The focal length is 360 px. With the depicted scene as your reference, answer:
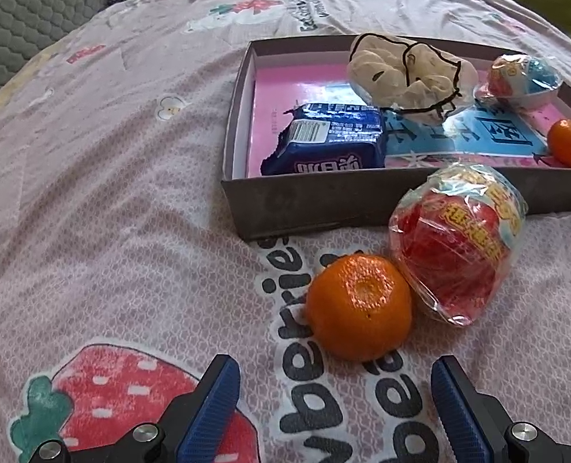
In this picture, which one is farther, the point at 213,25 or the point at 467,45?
the point at 213,25

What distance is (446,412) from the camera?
9.0cm

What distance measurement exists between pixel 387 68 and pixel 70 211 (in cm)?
22.4

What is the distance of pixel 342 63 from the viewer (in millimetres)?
320

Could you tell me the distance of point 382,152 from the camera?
0.612ft

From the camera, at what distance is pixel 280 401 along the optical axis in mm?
118

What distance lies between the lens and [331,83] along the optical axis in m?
0.290

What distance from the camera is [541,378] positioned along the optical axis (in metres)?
0.107

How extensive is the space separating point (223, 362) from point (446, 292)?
0.081 m

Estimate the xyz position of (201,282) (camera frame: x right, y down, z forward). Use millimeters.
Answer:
(-39, 23, 160)

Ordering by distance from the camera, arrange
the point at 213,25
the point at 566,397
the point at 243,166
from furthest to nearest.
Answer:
1. the point at 213,25
2. the point at 243,166
3. the point at 566,397

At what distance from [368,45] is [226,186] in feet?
0.561

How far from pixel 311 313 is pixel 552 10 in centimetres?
86.1

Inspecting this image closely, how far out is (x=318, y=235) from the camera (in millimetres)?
175

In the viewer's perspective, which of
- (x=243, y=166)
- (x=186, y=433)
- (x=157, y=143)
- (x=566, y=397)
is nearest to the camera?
(x=186, y=433)

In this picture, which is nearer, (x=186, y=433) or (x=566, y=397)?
(x=186, y=433)

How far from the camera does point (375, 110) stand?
0.657ft

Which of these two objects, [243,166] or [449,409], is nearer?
[449,409]

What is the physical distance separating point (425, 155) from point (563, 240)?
10.1cm

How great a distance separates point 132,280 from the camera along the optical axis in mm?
164

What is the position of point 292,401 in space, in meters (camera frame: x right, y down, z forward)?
(0.001, 0.060, 0.118)

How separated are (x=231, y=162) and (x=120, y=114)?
0.553ft

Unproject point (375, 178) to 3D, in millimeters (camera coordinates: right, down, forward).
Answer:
(41, -25, 158)
